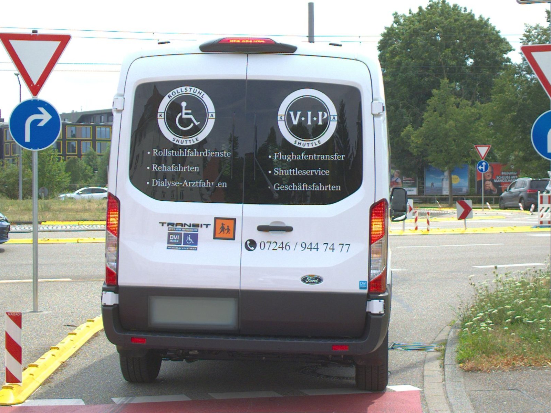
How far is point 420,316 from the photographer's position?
13.8 metres

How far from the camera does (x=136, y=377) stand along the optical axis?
8.33m

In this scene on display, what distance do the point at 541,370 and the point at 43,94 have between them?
21.9 ft

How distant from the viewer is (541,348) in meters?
10.5

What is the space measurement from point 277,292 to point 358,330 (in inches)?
23.0

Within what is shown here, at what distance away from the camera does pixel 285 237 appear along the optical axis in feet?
25.2

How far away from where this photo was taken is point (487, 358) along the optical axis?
10.0 meters

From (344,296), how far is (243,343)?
29.1 inches

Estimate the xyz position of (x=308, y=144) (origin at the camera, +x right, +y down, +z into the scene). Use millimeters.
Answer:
(211, -404, 7662)

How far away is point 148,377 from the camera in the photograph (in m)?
8.57

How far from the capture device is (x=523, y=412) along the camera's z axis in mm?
8145

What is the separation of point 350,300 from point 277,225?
0.67 m

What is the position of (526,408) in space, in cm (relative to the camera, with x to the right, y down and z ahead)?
(176, 141, 829)

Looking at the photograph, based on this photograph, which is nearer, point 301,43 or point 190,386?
point 301,43

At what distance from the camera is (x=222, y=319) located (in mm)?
7806

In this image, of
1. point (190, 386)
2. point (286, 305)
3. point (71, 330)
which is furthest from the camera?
point (71, 330)

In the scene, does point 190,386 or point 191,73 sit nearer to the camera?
point 191,73

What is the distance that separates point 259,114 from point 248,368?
1.99 meters

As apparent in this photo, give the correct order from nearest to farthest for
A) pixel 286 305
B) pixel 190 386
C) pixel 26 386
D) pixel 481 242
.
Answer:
pixel 286 305 → pixel 26 386 → pixel 190 386 → pixel 481 242

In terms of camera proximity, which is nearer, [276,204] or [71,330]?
[276,204]

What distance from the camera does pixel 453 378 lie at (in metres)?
9.61

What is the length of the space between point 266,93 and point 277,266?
1130 mm

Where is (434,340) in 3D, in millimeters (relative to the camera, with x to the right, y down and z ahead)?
(1604, 1342, 11947)
